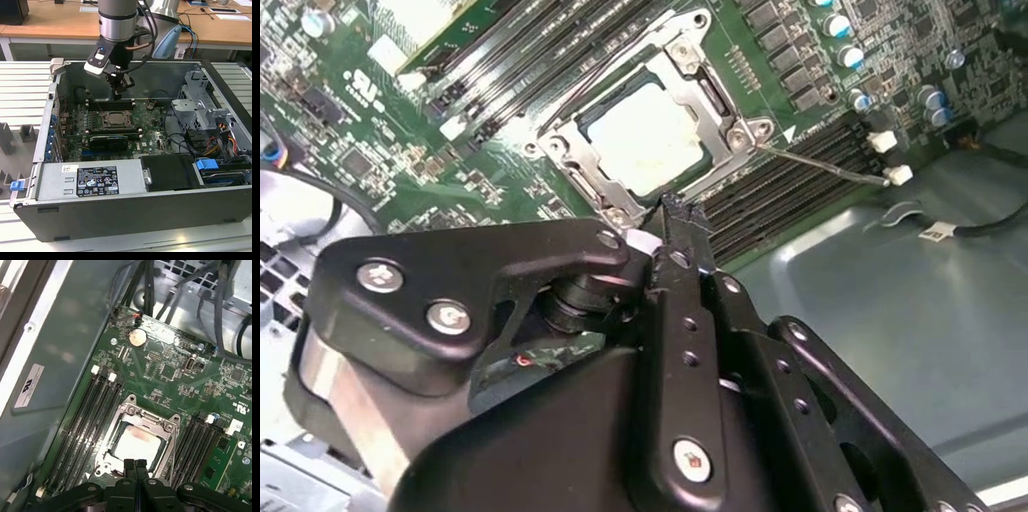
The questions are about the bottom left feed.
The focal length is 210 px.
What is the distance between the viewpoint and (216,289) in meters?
0.179

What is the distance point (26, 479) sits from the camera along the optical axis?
0.713 ft

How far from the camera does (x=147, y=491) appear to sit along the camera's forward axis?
0.102m

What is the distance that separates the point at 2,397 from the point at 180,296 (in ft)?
0.782

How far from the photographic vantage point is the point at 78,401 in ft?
0.794

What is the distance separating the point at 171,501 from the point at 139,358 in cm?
17.3

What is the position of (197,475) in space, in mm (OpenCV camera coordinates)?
(81, 101, 233)

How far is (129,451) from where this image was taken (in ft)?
0.757

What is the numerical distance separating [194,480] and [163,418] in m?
0.078

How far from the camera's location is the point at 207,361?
9.55 inches

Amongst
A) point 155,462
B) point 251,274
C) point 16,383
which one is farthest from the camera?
point 155,462

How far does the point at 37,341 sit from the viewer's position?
0.098 metres

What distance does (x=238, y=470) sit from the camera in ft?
0.778

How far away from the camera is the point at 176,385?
0.793 feet

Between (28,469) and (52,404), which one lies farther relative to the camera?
(28,469)

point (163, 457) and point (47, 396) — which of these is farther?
point (163, 457)

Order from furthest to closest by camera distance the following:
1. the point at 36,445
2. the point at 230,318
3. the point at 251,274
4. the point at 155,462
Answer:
the point at 230,318 > the point at 155,462 > the point at 36,445 > the point at 251,274

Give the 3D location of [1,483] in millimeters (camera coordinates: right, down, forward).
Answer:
(-98, 77, 160)

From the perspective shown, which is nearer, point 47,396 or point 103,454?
point 47,396

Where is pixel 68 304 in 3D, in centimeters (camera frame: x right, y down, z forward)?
(-3.7, -5.2, 13.4)

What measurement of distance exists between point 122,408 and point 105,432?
0.034 meters

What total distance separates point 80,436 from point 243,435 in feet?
0.615

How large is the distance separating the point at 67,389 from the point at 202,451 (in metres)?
0.164
